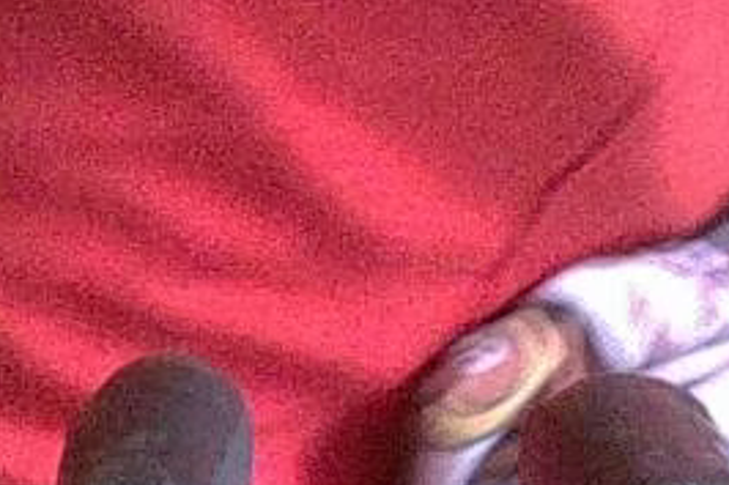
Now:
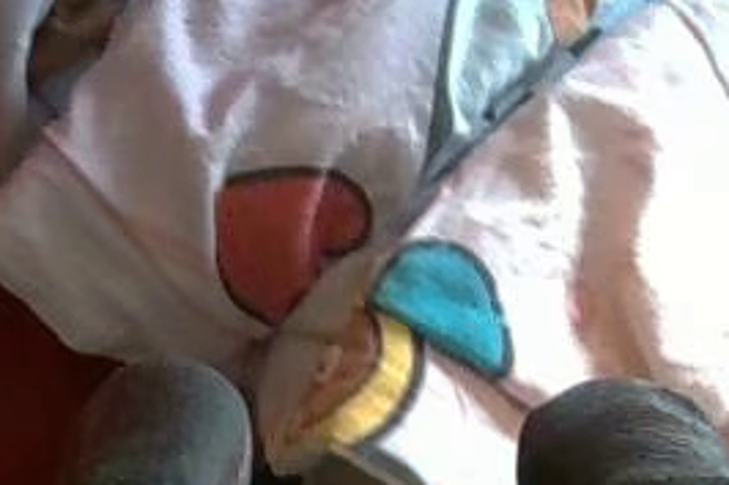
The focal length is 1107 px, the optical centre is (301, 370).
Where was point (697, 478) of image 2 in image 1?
on the gripper
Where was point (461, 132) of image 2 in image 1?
out of view
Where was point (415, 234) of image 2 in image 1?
out of view
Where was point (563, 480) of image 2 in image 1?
on the gripper
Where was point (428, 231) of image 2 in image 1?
out of view
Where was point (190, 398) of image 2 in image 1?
on the gripper
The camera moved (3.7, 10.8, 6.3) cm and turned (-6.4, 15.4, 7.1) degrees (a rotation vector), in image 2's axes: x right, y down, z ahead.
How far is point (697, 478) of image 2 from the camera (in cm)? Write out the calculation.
Same point in image 1: it moves with the camera, so can't triangulate
Estimated depth ≈ 7.6 cm
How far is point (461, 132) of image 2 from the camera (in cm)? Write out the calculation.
Same point in image 1: out of view, so can't triangulate
Estimated depth ≈ 36.7 cm
